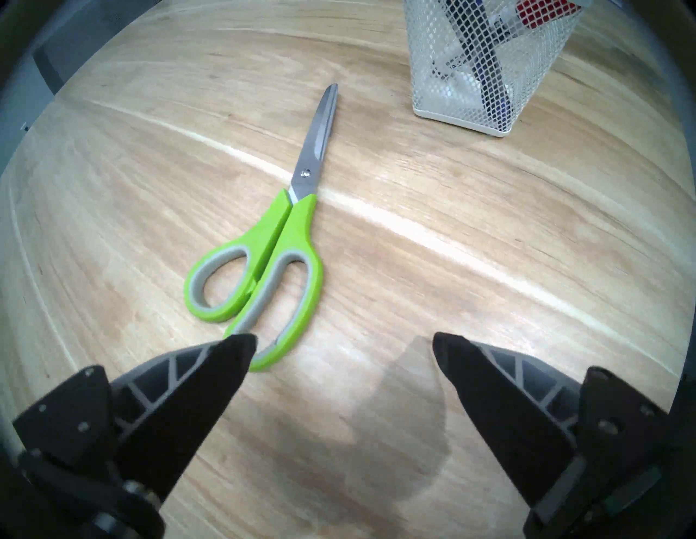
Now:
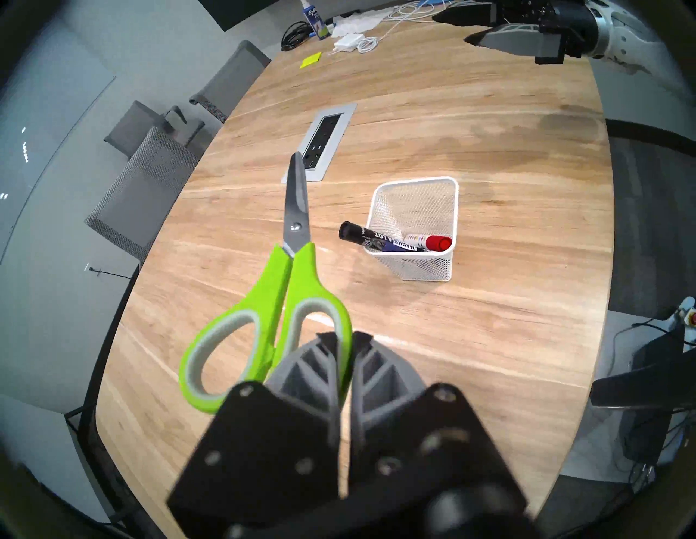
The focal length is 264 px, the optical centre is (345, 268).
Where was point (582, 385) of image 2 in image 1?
[674, 372]
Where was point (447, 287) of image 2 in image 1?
[498, 147]
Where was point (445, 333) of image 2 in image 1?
[485, 219]
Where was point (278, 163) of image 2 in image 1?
out of view
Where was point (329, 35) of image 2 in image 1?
out of view
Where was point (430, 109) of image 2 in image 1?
out of view
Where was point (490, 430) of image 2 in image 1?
hidden
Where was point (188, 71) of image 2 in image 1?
out of view
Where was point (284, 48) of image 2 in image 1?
out of view
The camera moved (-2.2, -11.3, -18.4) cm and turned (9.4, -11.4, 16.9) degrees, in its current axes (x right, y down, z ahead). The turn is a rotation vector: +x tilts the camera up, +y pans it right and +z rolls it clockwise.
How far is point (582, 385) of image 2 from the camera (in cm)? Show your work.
Match in image 1: (674, 372)
Lens distortion: too large to triangulate
Estimated depth ≈ 23.2 cm
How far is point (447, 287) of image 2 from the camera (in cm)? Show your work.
Match in image 1: (498, 147)
Lens distortion: too large to triangulate
Estimated depth ≈ 34.2 cm
